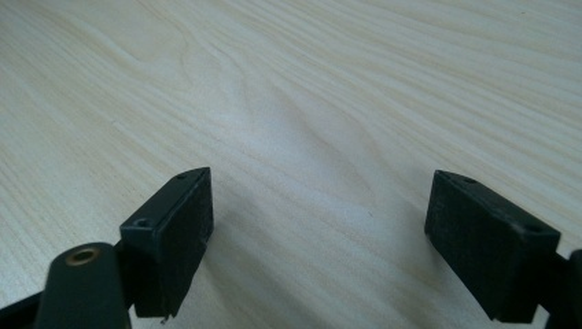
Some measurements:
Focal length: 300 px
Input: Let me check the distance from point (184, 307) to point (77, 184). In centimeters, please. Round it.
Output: 6 centimeters
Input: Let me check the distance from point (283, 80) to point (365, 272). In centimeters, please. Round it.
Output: 9 centimeters
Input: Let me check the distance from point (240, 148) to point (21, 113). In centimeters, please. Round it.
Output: 10 centimeters
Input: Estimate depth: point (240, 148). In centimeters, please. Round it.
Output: 12 centimeters
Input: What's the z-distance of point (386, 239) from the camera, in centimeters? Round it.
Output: 10 centimeters
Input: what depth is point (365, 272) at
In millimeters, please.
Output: 98 millimeters
